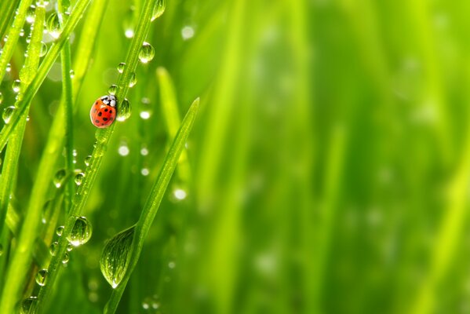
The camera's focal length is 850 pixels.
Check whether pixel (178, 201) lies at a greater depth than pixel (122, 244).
yep
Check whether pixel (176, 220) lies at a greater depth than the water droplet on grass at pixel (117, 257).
yep
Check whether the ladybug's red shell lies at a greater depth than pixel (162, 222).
nope
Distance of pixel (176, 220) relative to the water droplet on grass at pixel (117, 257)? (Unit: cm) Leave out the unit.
5.8
